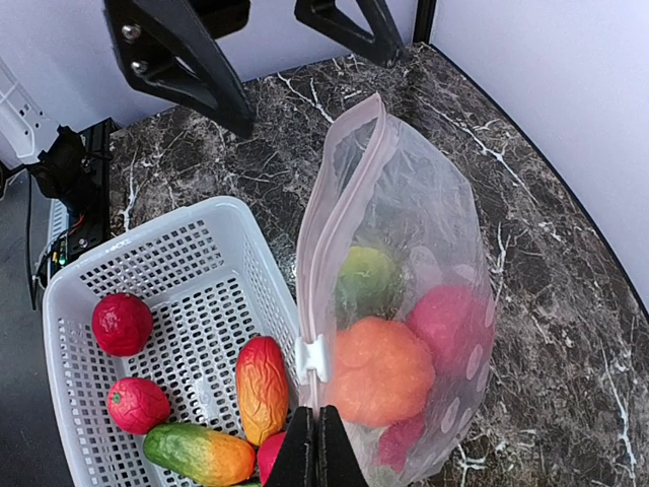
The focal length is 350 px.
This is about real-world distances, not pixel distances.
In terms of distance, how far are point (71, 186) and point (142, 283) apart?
204 mm

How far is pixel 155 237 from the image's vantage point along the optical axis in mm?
344

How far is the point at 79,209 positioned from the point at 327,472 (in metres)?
0.554

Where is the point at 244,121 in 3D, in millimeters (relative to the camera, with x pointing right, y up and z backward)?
(-23, 40, -108)

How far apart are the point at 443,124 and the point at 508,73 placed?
0.183m

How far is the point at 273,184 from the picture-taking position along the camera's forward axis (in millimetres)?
492

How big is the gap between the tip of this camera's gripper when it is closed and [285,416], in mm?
253

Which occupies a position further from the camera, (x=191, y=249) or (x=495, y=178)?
(x=495, y=178)

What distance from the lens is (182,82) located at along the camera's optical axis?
0.406 feet

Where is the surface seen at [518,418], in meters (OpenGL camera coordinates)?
(0.239, -0.204, -0.325)

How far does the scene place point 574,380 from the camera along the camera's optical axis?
0.335m

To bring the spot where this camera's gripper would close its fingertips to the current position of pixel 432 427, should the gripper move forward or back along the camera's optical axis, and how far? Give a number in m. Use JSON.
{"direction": "forward", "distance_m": 0.124}

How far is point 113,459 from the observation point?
26.9 cm

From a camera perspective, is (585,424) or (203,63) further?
(585,424)

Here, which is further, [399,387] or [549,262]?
[549,262]

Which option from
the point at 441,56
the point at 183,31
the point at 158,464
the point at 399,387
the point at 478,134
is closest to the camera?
the point at 183,31

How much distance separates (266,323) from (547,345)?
0.351m

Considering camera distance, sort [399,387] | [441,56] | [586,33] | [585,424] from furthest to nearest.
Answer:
1. [441,56]
2. [586,33]
3. [585,424]
4. [399,387]

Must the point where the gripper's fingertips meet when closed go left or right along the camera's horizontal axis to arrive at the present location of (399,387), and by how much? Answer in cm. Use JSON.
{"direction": "right", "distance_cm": 5.6}

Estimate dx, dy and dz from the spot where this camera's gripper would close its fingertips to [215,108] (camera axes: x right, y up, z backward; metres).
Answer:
(-0.036, 0.101, -0.021)

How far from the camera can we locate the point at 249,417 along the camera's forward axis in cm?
30.3

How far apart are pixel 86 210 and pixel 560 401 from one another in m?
0.726

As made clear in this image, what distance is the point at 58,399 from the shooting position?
0.824 ft

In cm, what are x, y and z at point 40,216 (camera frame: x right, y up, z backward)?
(-49.5, 5.0, -49.0)

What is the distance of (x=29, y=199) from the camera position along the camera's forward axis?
20.04 inches

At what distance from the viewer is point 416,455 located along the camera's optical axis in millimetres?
205

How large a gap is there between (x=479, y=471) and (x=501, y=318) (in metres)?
0.188
